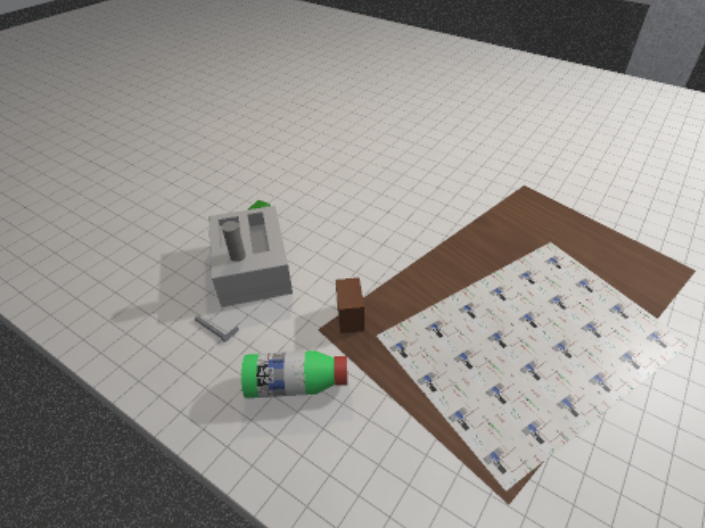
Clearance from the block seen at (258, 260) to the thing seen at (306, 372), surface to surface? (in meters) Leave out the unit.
0.100
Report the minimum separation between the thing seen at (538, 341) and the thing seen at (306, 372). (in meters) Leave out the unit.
0.055
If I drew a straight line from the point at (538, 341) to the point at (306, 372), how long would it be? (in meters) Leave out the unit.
0.270
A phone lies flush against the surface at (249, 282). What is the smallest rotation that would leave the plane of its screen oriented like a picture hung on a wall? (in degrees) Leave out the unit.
0
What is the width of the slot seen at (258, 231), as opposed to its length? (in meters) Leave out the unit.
0.020
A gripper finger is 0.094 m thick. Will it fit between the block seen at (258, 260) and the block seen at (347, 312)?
no
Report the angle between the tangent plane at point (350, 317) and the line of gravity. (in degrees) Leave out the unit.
1
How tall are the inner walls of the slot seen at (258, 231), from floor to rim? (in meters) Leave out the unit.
0.021
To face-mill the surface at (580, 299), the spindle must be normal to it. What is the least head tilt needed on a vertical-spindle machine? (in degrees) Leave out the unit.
0
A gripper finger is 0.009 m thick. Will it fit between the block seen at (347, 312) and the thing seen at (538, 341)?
yes
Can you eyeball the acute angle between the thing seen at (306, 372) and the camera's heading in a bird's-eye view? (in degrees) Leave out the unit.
89
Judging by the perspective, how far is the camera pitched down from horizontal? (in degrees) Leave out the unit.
44
